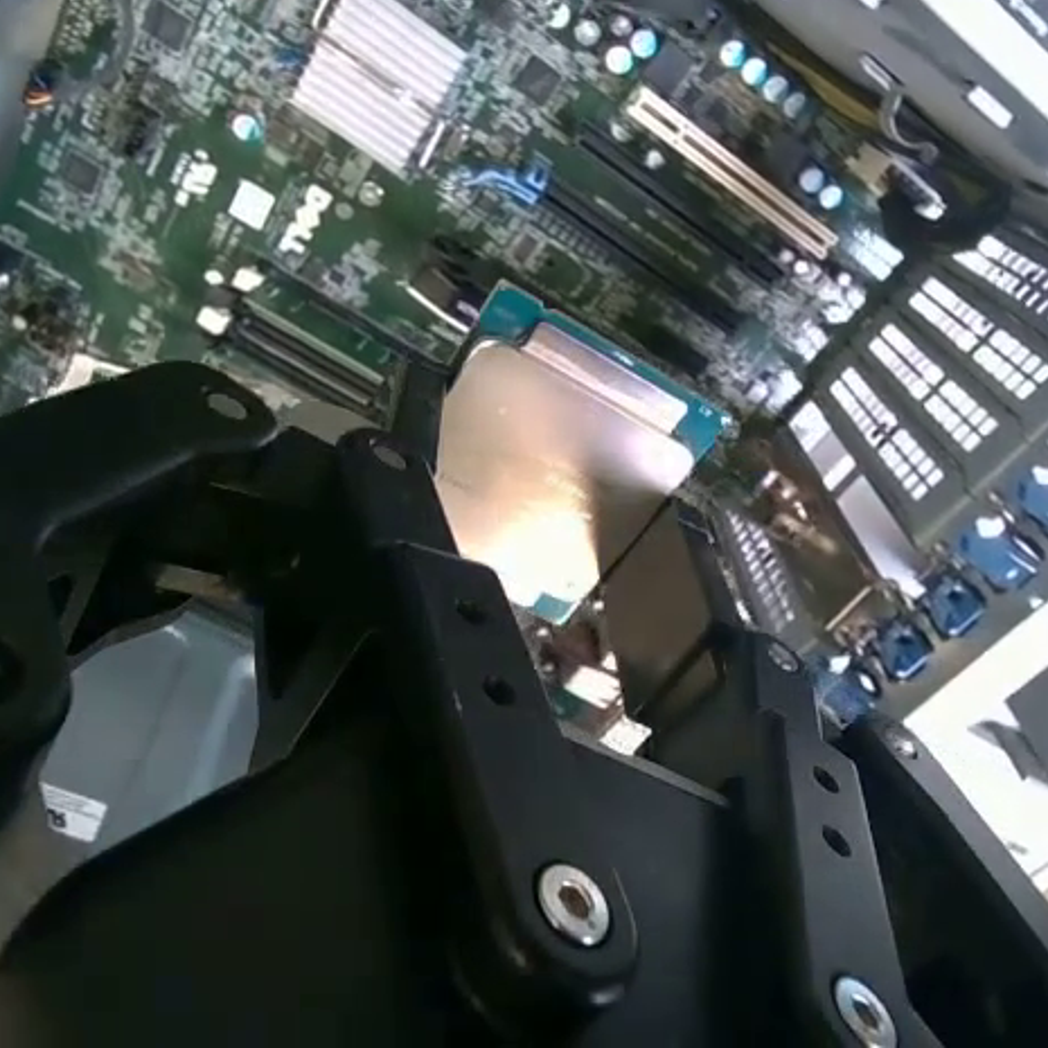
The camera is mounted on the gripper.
The span of the finned heatsink from edge to edge is 4.2 cm.
Comparing how far the finned heatsink and the cpu are from the camera, the nearer is the cpu.
